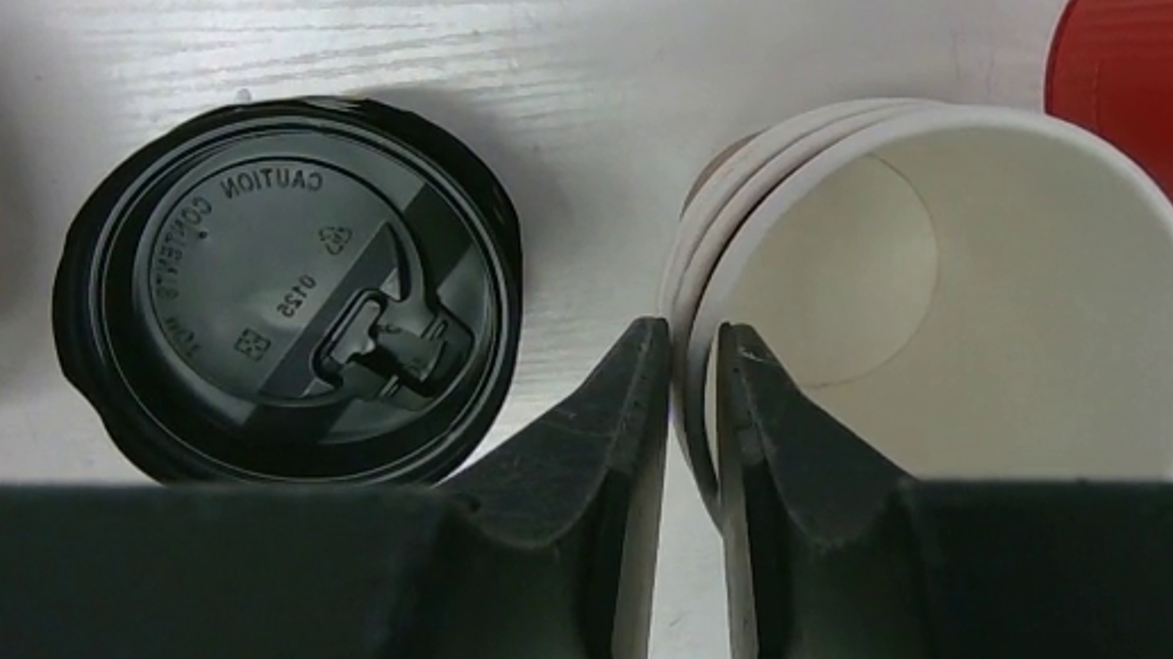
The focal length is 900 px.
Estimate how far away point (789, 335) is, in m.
0.242
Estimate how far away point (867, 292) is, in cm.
23.8
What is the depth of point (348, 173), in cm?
19.4
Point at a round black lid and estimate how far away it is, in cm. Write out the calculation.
Position in the image: (289, 282)
Opposite edges: (55, 290), (519, 290)
Size in the image = 519 − 55 = 464 px
True size ≈ 9.3 cm
Depth = focal length × true size / size in the image = 900 × 9.3 / 464 = 18.0 cm
